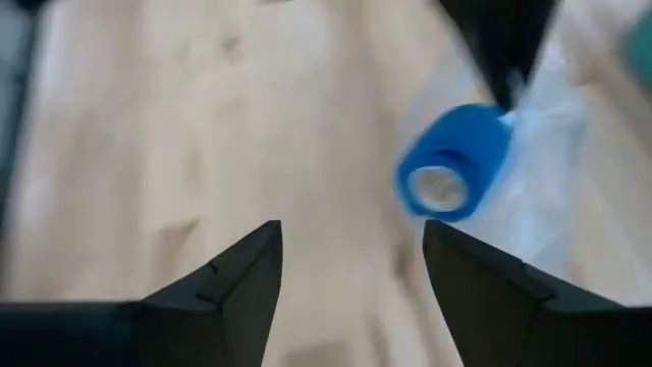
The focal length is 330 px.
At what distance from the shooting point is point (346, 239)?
0.250 metres

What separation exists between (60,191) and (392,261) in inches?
10.48

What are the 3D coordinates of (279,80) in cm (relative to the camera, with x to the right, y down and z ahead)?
(-4.3, -9.6, 31.0)

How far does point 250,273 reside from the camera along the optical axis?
70 mm

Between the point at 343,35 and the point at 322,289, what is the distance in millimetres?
247

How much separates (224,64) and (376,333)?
26.9cm

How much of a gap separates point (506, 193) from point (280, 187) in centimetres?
18.4

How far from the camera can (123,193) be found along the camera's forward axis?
26.1 centimetres

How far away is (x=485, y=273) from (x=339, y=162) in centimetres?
20.8

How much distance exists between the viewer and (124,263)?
23.9cm

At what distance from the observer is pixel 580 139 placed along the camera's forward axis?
290mm

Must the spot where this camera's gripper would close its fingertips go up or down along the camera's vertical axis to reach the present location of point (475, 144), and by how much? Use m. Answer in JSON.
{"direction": "up", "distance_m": 0.037}

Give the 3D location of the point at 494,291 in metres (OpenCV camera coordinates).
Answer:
(0.036, 0.023, 0.070)

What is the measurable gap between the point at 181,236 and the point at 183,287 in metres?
0.204

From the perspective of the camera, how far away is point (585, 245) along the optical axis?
0.826 ft

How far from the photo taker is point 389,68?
0.318 metres

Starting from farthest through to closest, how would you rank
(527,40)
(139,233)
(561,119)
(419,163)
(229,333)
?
(561,119) → (139,233) → (419,163) → (527,40) → (229,333)

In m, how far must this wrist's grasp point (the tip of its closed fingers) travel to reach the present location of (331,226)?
0.146

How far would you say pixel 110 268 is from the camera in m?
0.238

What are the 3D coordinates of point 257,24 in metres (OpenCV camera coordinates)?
(-0.070, -0.162, 0.338)

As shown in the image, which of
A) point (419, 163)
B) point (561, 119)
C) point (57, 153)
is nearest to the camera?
point (419, 163)

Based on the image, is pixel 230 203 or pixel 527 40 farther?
pixel 230 203

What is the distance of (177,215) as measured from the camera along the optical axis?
0.255 metres

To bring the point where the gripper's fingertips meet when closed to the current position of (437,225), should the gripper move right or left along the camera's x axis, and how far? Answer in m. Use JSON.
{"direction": "right", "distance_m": 0.023}

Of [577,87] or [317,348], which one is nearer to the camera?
[317,348]

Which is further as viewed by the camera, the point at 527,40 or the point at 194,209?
the point at 194,209

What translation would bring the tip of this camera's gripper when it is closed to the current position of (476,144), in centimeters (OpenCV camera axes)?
(6.3, -3.7, 5.1)
